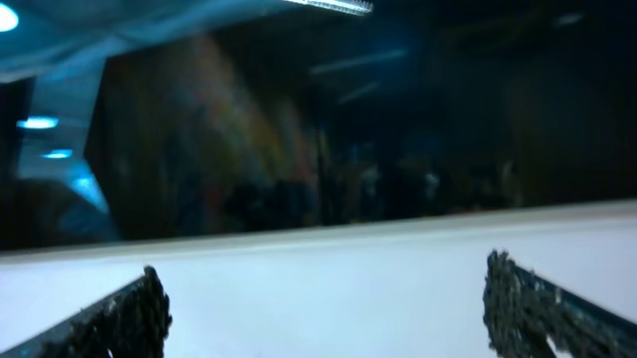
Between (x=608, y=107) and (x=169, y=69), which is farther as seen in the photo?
(x=169, y=69)

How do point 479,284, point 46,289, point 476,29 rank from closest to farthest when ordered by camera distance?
point 479,284
point 476,29
point 46,289

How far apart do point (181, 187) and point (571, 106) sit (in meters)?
0.80

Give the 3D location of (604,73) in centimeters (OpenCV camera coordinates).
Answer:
(48.3, -17.4, 53.5)

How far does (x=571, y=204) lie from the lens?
1.778ft

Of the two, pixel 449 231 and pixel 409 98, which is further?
pixel 409 98

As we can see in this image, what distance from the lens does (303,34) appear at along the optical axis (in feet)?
2.22

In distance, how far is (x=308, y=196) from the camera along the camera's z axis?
2.237ft

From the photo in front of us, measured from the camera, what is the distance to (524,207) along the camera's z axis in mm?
565

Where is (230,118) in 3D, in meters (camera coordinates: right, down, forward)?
(-0.193, -0.133, 0.734)

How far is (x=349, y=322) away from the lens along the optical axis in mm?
560

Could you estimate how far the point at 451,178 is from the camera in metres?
0.60

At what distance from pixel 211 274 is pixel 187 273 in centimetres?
5.2

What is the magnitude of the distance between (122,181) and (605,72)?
102.9 cm

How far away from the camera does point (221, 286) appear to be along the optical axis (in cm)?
61.5

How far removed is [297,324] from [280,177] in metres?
0.29

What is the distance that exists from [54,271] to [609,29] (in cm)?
117.2

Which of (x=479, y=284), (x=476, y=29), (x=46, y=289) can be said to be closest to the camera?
(x=479, y=284)

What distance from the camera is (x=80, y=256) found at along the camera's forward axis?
0.72 metres

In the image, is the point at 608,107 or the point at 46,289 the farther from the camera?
the point at 46,289

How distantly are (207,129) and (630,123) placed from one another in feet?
2.63

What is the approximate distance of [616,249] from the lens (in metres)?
0.47

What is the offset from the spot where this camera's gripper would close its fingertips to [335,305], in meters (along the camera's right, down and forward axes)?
(0.036, 0.191, 0.471)

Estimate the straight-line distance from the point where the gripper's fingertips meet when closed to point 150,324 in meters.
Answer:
0.05

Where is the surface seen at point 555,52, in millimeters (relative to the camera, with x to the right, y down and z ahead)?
(416, -216, 552)

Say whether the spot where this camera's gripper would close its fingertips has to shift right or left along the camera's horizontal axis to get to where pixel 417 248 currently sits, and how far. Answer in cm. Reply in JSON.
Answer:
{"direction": "right", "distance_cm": 17.0}

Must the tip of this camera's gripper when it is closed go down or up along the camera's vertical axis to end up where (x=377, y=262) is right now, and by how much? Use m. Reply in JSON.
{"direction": "down", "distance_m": 0.110}
